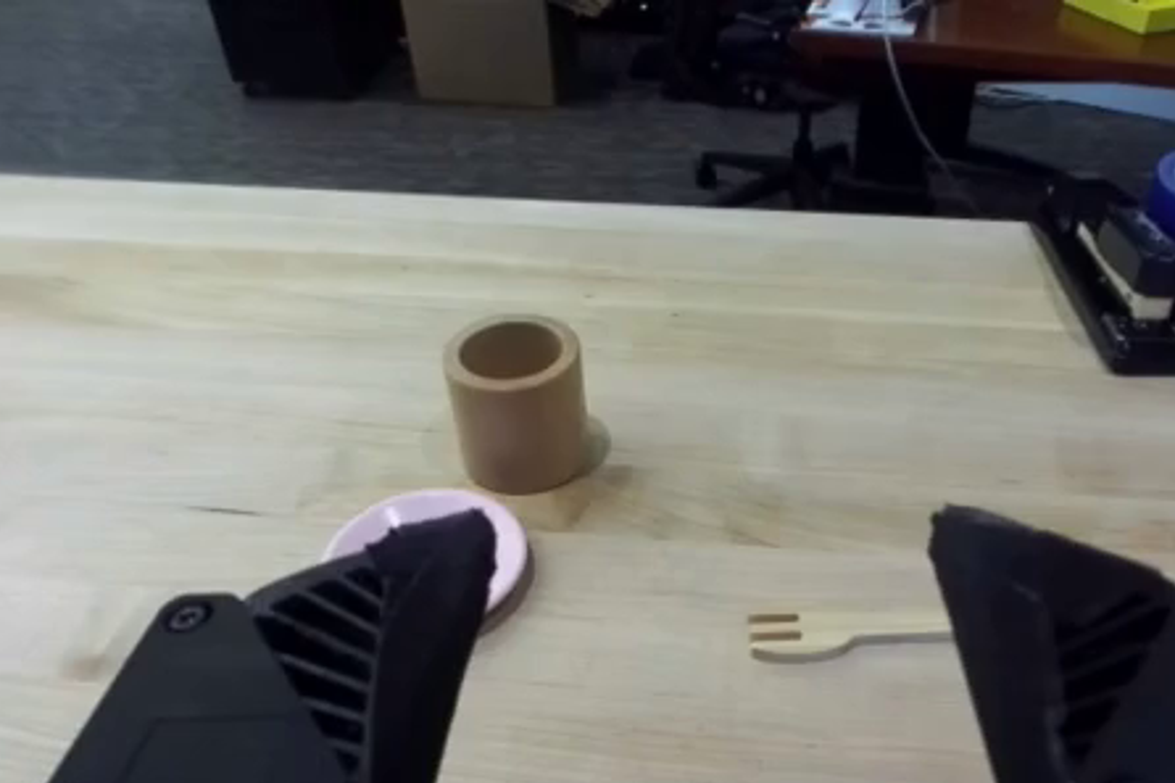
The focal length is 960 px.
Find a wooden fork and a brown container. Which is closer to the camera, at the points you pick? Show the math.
Wooden fork: at (791, 636), depth ≈ 36.1 cm
Brown container: at (512, 357), depth ≈ 42.9 cm
Compare the depths: 36.1 < 42.9
Closer: wooden fork
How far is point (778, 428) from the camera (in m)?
0.46
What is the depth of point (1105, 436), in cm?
45.7
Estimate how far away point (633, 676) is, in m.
0.35
